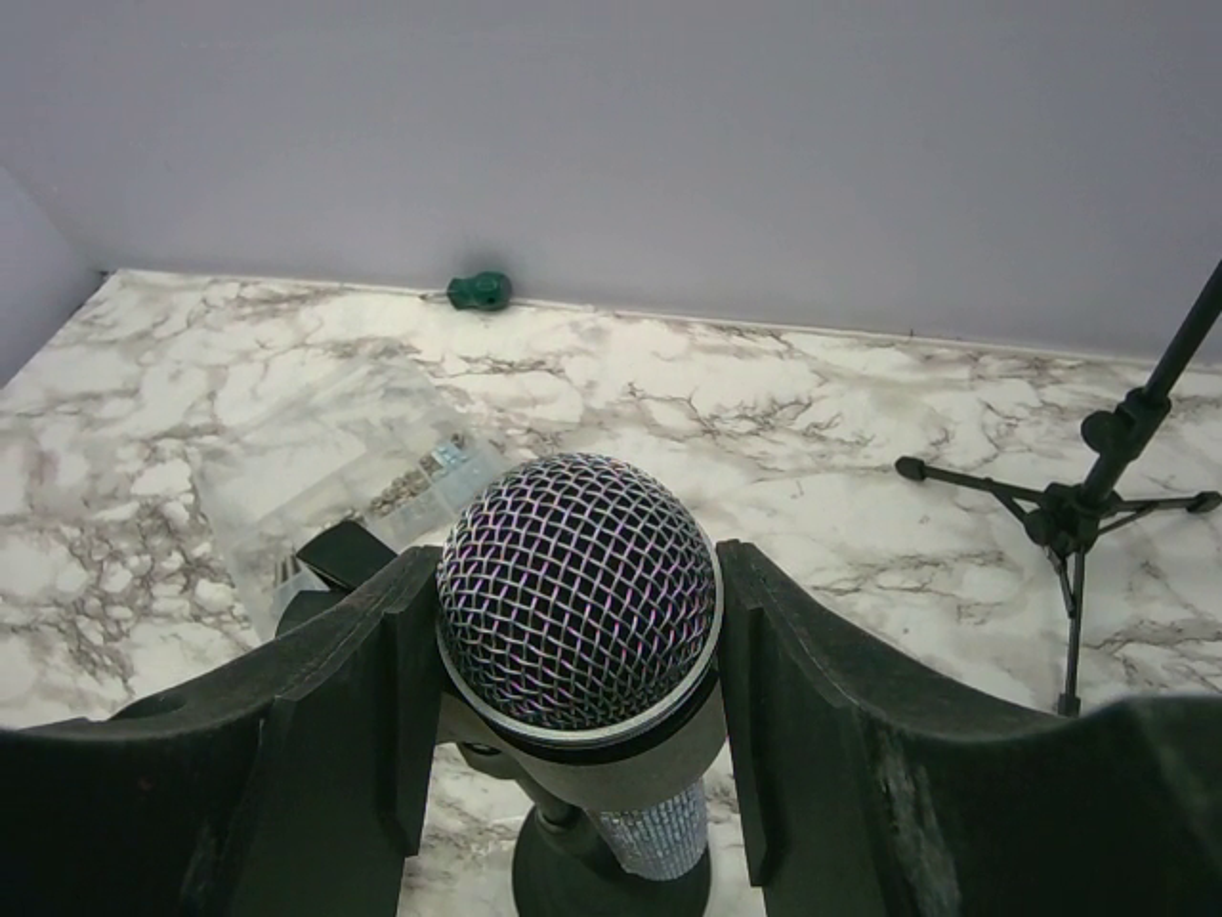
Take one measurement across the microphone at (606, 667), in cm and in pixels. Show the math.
Real span ~ 4.2 cm
Endpoints: (450, 672), (715, 665)
Span in the image = sqrt((715 - 450)**2 + (672 - 665)**2) = 265 px
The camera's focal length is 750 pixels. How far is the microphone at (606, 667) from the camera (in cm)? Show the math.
Distance from the camera = focal length * real span / span in the image = 750 * 4.2 / 265 = 11.9 cm
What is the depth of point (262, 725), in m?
0.067
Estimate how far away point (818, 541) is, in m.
0.517
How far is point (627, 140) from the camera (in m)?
0.553
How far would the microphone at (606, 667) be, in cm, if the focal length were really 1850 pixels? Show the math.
Distance from the camera = focal length * real span / span in the image = 1850 * 4.2 / 265 = 29.3 cm
